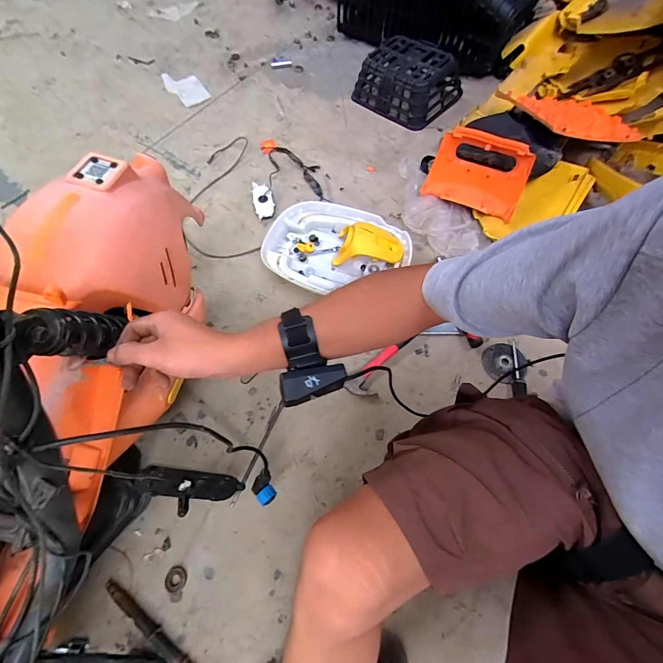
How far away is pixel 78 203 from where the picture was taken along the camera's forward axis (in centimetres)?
40.0

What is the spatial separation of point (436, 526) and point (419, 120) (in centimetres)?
119.1

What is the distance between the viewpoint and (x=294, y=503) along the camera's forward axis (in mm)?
616

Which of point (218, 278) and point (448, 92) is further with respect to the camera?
point (448, 92)

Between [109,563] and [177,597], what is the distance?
13.7 centimetres

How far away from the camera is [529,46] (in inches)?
45.50

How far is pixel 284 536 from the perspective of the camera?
0.593 m

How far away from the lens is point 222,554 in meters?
0.583

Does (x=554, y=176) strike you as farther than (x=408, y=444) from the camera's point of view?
Yes

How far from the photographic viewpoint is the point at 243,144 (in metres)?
1.098

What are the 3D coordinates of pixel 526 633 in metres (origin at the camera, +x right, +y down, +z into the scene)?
(0.224, 0.346, 0.385)

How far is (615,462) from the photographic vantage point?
0.282 m

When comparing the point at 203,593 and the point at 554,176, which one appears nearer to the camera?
the point at 203,593

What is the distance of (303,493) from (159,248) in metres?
0.482

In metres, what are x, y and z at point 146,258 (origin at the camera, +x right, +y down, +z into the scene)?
(-0.248, -0.099, 0.451)

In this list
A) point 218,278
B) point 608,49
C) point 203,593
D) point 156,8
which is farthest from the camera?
point 156,8

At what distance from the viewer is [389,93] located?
44.49 inches

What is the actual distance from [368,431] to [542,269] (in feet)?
1.620

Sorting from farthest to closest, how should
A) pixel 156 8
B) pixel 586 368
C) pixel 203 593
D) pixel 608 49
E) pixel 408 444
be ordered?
pixel 156 8 → pixel 608 49 → pixel 203 593 → pixel 408 444 → pixel 586 368

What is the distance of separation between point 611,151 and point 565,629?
1193 millimetres

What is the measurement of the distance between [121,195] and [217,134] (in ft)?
2.906

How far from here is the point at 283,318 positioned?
0.356m

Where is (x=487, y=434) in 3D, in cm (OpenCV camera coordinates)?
(18.3, 12.0, 39.3)
